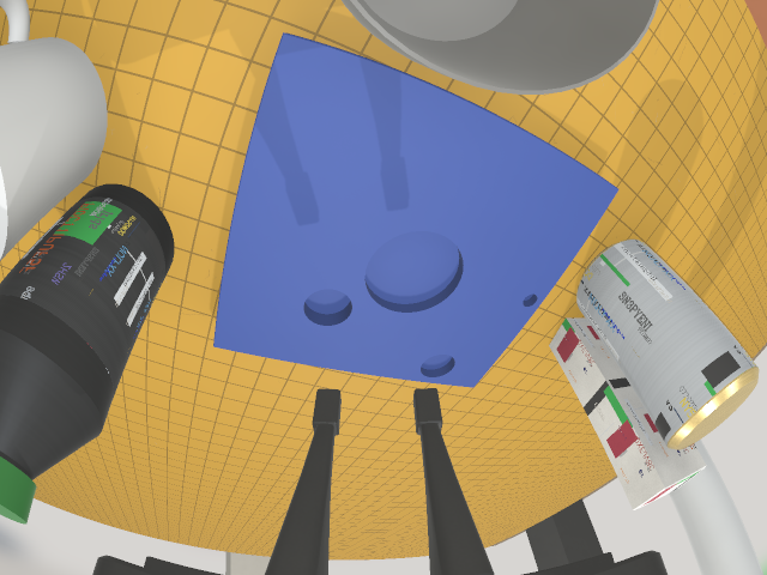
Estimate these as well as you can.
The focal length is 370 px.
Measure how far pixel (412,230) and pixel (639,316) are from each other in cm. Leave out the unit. 13.1
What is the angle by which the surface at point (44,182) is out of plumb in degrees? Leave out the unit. 0
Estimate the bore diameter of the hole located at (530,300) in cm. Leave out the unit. 0.9
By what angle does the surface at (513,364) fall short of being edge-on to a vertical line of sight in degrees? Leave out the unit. 90
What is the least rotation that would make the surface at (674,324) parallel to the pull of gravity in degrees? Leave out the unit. 0
